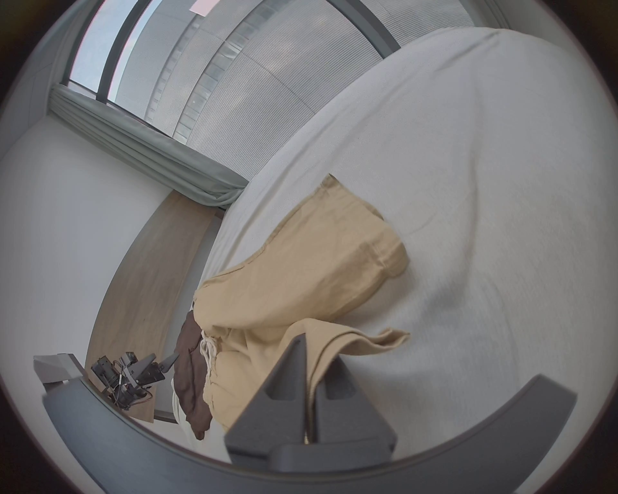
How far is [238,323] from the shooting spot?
0.171 metres

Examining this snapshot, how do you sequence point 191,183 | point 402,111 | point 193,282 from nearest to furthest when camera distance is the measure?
point 402,111, point 193,282, point 191,183

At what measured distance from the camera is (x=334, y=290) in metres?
0.139

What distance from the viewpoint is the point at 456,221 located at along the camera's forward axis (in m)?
0.109

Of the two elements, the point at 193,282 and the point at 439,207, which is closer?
the point at 439,207

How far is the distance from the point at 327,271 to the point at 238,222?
68.4 centimetres

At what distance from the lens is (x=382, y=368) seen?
10.6 cm

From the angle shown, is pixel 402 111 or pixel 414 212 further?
pixel 402 111

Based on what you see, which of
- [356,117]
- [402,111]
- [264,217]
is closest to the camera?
[402,111]

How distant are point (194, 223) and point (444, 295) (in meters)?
1.332

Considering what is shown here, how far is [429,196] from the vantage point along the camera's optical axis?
0.136m

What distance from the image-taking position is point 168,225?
90.3 cm

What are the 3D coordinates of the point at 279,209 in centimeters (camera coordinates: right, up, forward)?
(-7.1, 9.4, 39.9)

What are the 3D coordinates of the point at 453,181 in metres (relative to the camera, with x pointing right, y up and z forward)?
(0.137, 0.063, 0.121)

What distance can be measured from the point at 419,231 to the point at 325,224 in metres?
0.107

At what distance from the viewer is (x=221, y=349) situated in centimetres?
30.3

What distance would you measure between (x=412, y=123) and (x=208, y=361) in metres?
0.591

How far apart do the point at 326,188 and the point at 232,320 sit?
244mm

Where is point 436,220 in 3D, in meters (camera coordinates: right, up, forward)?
(0.112, 0.024, 0.123)

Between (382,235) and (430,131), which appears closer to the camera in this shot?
(382,235)

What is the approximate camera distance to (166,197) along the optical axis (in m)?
0.953

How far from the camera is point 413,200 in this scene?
14.9 cm

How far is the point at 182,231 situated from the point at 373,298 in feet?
4.031
